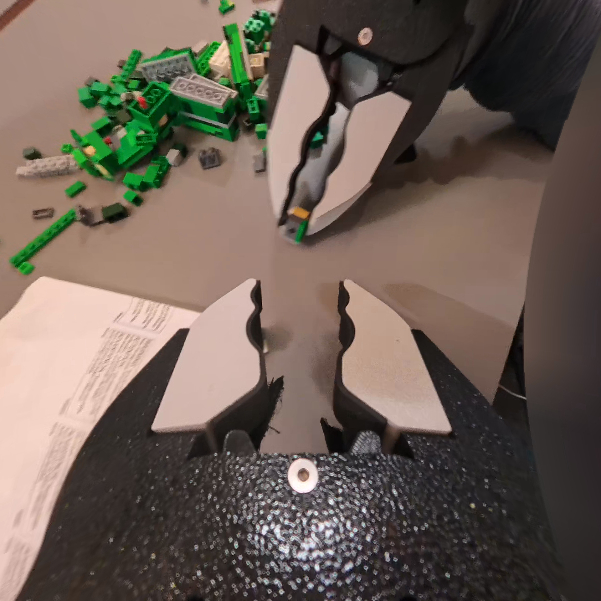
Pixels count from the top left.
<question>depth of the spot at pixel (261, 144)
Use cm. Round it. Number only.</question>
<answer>22</answer>
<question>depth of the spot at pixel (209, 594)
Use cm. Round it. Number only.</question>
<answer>4</answer>
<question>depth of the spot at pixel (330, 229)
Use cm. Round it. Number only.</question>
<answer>20</answer>
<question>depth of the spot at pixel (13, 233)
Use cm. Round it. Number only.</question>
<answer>21</answer>
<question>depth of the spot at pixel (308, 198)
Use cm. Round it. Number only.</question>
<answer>21</answer>
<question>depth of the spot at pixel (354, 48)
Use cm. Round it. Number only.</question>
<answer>13</answer>
